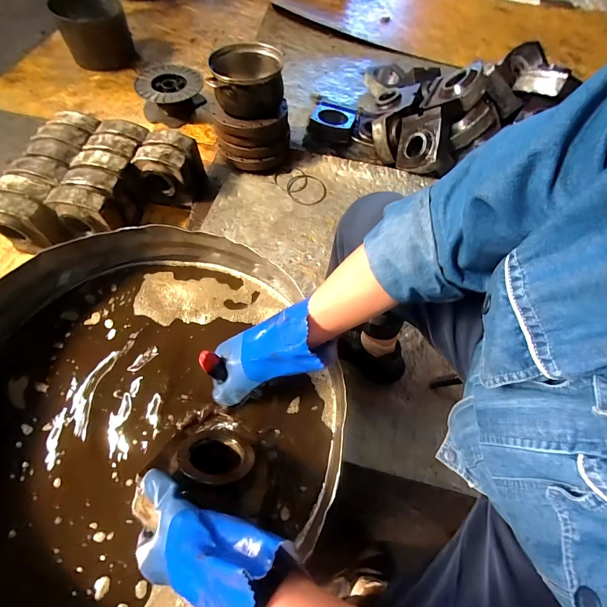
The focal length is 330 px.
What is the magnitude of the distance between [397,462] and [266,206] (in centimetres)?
85.7

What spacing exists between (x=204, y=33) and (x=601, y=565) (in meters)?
2.24

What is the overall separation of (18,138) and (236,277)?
1.38 metres

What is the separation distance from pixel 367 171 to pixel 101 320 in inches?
39.12

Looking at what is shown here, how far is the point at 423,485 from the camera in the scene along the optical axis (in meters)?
0.74

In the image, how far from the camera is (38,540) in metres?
0.43

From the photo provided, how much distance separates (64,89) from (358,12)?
1579mm

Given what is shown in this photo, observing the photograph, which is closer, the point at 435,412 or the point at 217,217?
the point at 435,412

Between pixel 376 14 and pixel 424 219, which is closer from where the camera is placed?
pixel 424 219

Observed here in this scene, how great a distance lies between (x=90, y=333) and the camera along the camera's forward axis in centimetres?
56.8

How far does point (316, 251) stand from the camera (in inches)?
41.15

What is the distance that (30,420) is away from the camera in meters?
0.50

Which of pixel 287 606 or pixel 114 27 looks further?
pixel 114 27

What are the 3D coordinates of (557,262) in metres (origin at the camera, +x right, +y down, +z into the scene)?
(0.163, -0.026, 0.210)

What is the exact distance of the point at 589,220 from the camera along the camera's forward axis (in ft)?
0.63

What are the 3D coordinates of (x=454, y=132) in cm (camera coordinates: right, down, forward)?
(52.4, -58.9, 113.7)

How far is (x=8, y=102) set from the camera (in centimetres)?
137.9

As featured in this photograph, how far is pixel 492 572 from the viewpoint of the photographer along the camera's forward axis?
0.33m

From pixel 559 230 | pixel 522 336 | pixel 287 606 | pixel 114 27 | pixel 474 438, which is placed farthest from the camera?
pixel 114 27

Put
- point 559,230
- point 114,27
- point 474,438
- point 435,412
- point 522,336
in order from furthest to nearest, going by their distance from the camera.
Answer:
point 114,27, point 435,412, point 474,438, point 522,336, point 559,230

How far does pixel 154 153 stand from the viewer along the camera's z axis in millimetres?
983

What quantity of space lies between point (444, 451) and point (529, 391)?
0.26 metres

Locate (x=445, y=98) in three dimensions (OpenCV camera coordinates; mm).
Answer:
(476, -685, 1104)
